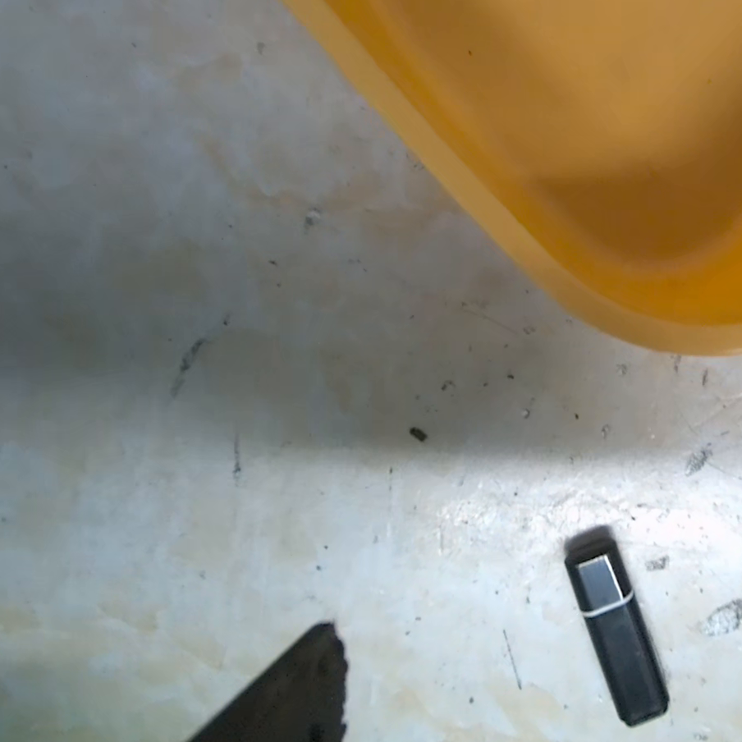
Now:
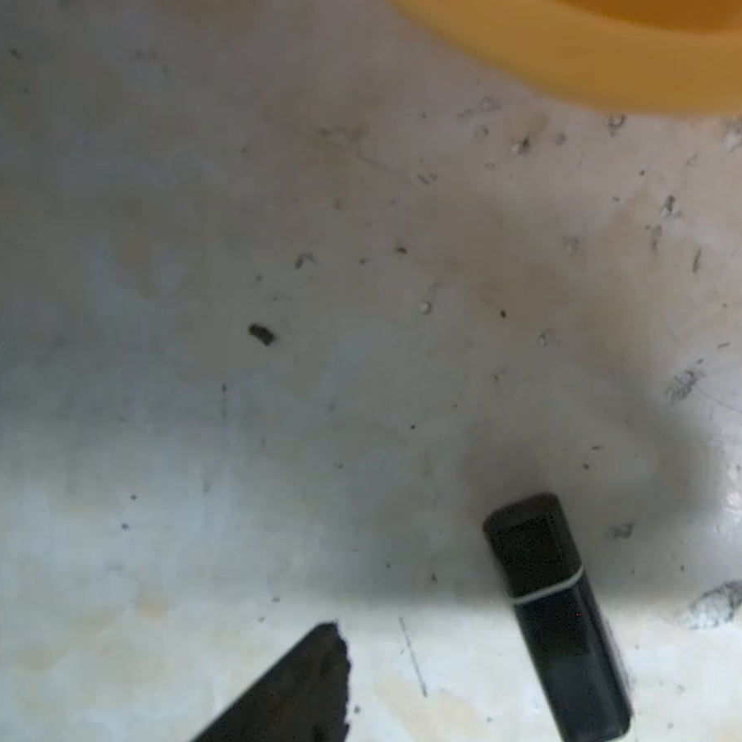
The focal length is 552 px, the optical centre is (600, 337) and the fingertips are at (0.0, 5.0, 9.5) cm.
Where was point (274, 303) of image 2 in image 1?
[426, 413]
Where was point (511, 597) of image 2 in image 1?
[583, 613]
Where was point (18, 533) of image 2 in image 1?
[247, 574]
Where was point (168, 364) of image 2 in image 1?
[355, 456]
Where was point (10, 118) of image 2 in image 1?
[266, 301]
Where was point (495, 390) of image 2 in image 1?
[571, 467]
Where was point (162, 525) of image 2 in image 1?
[344, 566]
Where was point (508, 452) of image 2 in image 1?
[580, 510]
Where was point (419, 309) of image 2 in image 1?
[521, 415]
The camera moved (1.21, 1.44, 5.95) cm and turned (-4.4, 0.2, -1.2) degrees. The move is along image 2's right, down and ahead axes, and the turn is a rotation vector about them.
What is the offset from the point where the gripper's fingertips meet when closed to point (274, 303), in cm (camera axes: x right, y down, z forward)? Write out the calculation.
In image 1: (426, 413)
Lens distortion: small
With the camera's turn undone = (426, 413) rotated by (4.4, -0.2, 1.2) degrees = (424, 367)
Parallax in x = 424 - 274 = 150 px
Pixels from centre = 424 - 600 = -176 px
Depth = (focal length × move right - pixels from centre × move ahead) / parallax = (552 × 1.21 - (-176) × 5.95) / 150 = (667.92 - (-1047.2)) / 150 = 1715.12 / 150 = 11.4 cm
Right of the camera = (x - centre x) × depth / focal length = (274 - 600) × 11.4 / 552 = -6.7 cm
Down from the camera = (y - centre y) × depth / focal length = (303 - 337) × 11.4 / 552 = -0.7 cm
From the fingertips = (right, down, depth) - fingertips = (-6.7, -0.7, 11.4) - (0.0, 5.0, 9.5) = (-6.7, -5.7, 1.9) cm
Between the fingers? no
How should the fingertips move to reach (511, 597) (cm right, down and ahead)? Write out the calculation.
In image 1: (583, 613)
Lens distortion: small
With the camera's turn undone = (583, 613) rotated by (4.4, -0.2, 1.2) degrees = (577, 561)
Parallax in x = 577 - 511 = 66 px
Pixels from centre = 577 - 600 = -23 px
Depth = (focal length × move right - pixels from centre × move ahead) / parallax = (552 × 1.21 - (-23) × 5.95) / 66 = (667.92 - (-136.85)) / 66 = 804.77 / 66 = 12.2 cm
Right of the camera ≈ -1.9 cm
Down from the camera ≈ 5.4 cm
From the fingertips = (right, down, depth) - fingertips = (-1.9, 5.4, 12.2) - (0.0, 5.0, 9.5) = (-1.9, 0.4, 2.7) cm
Between the fingers? no
